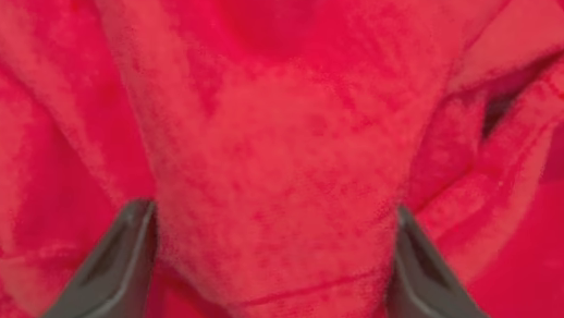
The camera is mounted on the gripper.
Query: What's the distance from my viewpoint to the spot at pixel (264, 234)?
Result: The camera is 3.4 in from the spot at pixel (264, 234).
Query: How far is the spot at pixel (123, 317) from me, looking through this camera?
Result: Close to 3.2 in.
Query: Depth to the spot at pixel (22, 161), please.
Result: Estimated at 3.9 in.
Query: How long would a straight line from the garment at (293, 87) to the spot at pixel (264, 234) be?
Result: That's roughly 1.0 in.
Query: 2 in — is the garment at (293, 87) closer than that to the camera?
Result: no
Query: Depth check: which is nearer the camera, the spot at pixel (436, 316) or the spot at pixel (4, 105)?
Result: The spot at pixel (436, 316) is closest.
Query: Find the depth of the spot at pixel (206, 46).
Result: That's 3.6 in.
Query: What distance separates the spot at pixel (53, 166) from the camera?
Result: That's 4.0 in.
